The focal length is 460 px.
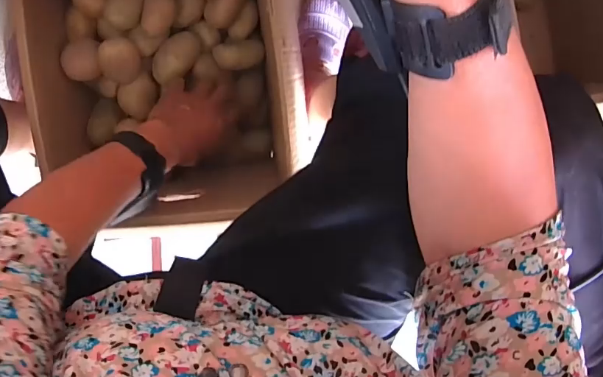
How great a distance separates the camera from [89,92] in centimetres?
57.1

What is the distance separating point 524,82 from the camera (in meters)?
0.198

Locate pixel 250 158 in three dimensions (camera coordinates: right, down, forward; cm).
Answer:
(-7.5, -4.4, 66.8)

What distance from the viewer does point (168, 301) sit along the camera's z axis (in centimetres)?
33.4

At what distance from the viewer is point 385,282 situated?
33.1cm

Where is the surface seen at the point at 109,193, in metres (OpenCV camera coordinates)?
(-0.157, 0.006, 0.350)

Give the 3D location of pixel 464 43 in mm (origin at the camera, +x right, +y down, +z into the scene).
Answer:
(72, -57, 178)

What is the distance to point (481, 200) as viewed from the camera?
0.760 ft

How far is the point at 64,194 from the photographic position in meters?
0.320

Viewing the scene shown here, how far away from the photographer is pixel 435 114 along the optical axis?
0.216 m

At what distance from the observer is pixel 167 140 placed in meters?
0.420

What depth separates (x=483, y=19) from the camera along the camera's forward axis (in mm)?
172
